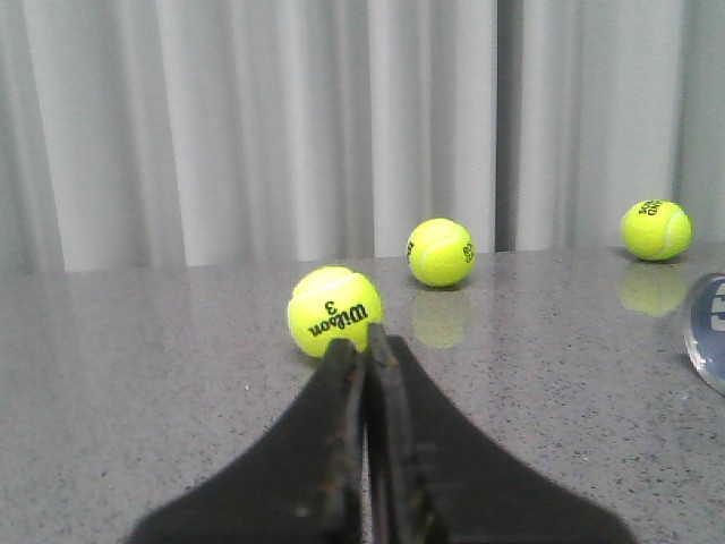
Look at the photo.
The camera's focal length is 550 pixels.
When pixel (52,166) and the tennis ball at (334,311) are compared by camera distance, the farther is pixel (52,166).
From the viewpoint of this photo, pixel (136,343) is 452 mm away.
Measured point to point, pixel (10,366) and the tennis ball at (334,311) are 256 mm apart.
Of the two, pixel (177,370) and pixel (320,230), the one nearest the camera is pixel (177,370).
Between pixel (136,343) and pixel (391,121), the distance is 363 mm.
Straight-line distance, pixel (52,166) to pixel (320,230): 310 mm.
